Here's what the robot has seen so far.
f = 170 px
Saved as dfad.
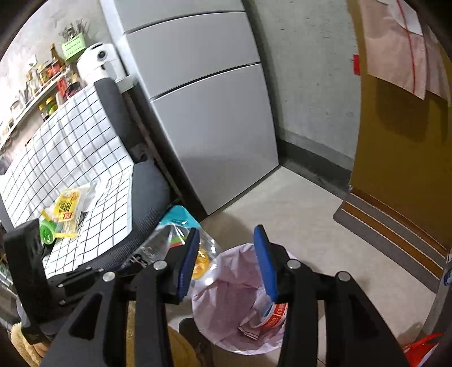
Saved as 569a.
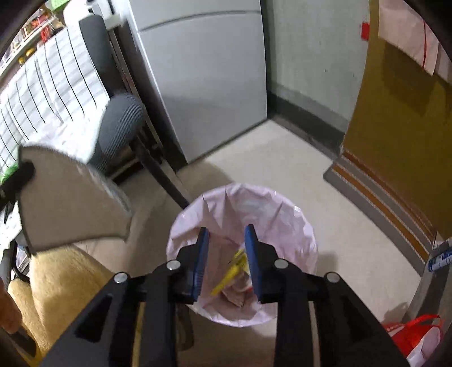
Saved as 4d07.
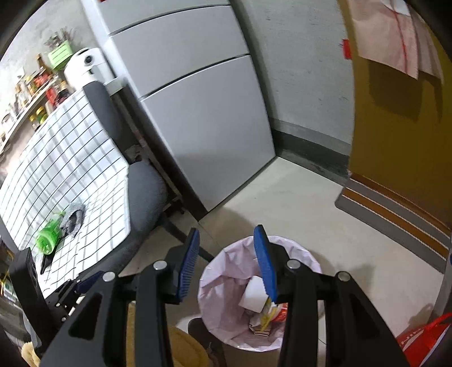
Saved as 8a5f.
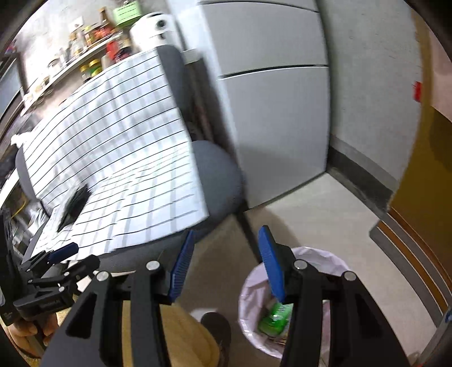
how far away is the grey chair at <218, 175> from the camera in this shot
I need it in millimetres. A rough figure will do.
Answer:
Maybe 318 mm.
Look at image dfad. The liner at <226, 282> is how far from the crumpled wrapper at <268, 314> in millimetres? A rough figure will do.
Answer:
About 155 mm.
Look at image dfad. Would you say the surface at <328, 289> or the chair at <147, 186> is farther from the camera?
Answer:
the chair at <147, 186>
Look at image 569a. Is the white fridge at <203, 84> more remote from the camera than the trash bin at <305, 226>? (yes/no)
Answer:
Yes.
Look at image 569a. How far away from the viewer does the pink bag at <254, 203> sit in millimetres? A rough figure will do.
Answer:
That's 375 mm.
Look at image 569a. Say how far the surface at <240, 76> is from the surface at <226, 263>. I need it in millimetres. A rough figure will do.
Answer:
approx 694 mm
